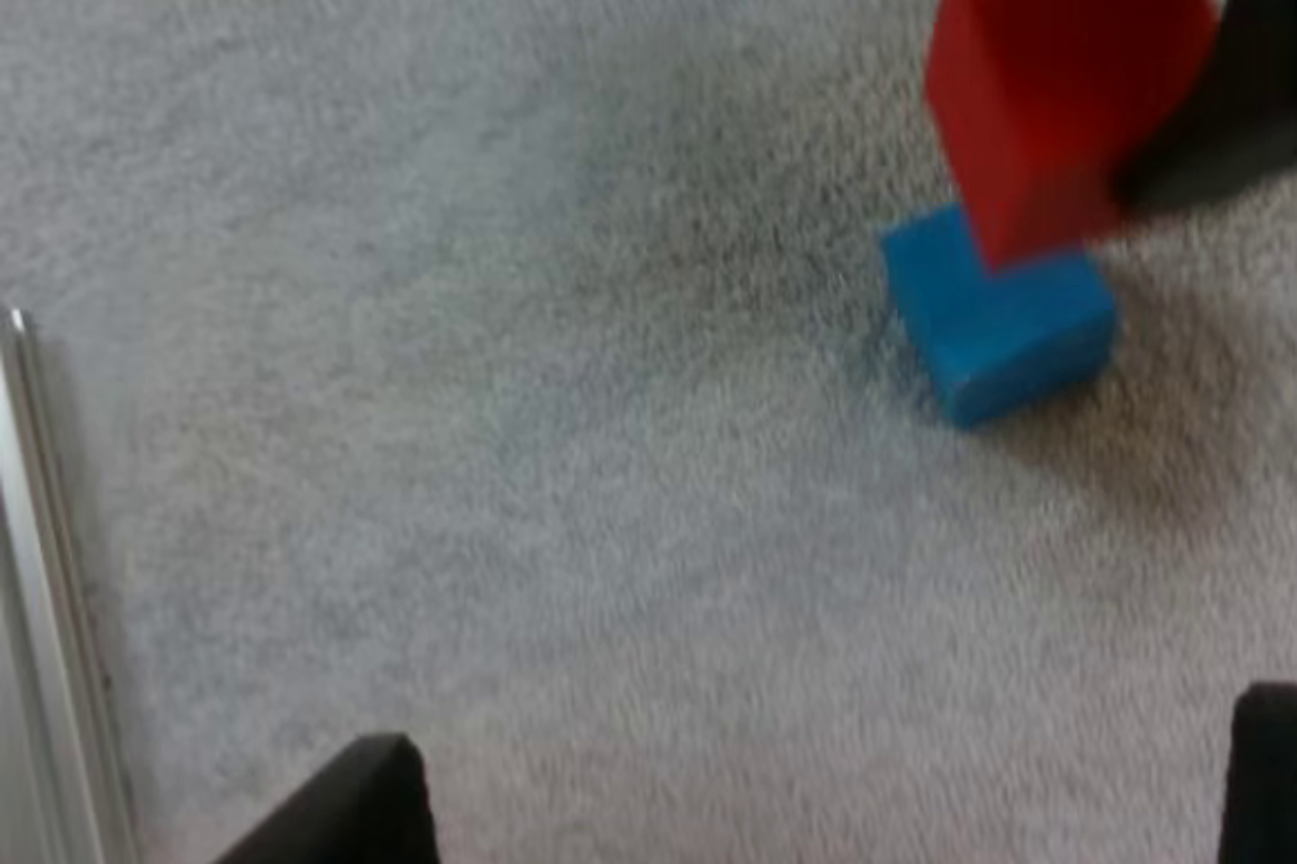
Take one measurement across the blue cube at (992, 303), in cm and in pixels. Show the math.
Physical size ≈ 4.3 cm
Edge pixels: (912, 338), (1089, 261)
Size in the image = √((1089 - 912)² + (338 - 261)²) = 193 px
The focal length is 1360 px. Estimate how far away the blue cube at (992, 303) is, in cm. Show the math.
Distance from the camera = focal length × physical size / size in the image = 1360 × 4.3 / 193 = 30.3 cm
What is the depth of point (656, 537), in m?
0.33
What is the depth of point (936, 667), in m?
0.31
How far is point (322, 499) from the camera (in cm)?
34.1
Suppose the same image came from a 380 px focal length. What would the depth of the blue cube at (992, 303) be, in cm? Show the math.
Distance from the camera = focal length × physical size / size in the image = 380 × 4.3 / 193 = 8.5 cm
